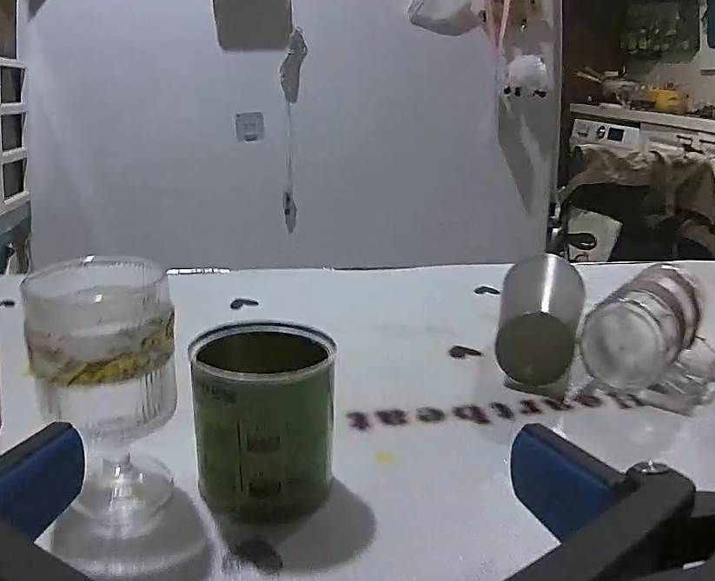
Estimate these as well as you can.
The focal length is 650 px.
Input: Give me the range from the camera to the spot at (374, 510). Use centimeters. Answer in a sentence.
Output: The range from the camera to the spot at (374, 510) is 31.4 cm.
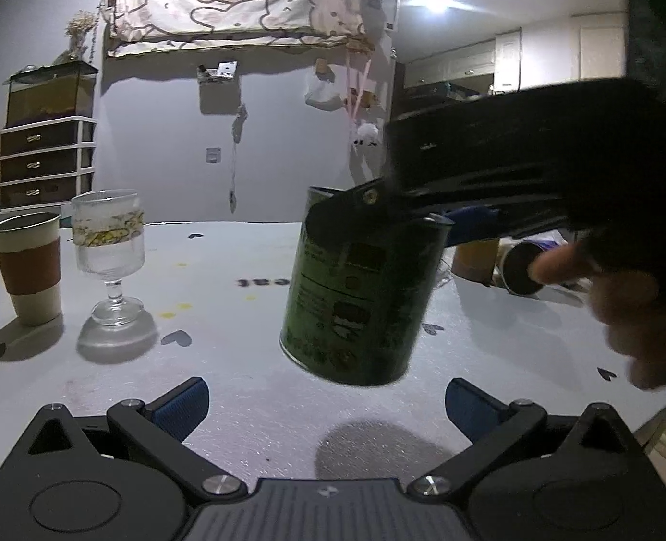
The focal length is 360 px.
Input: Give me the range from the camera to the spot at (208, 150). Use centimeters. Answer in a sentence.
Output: The range from the camera to the spot at (208, 150) is 116.1 cm.
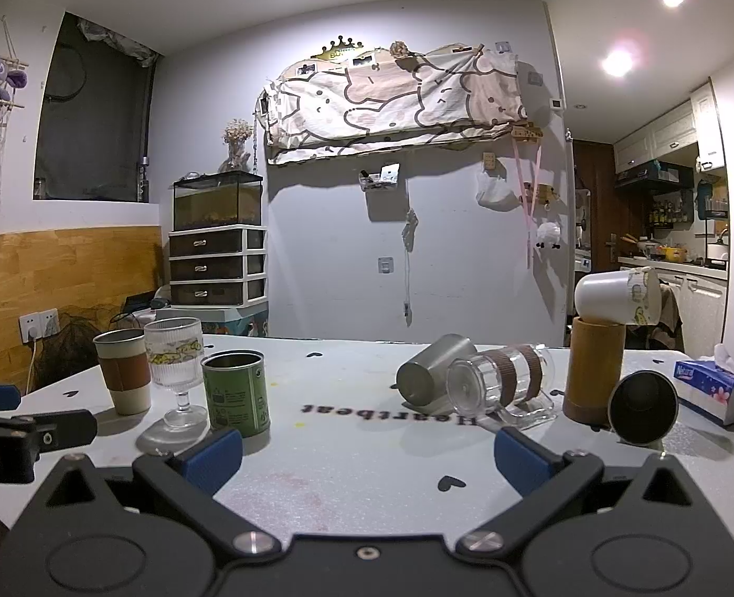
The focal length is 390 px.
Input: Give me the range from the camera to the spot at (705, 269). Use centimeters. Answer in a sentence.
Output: The range from the camera to the spot at (705, 269) is 153.6 cm.
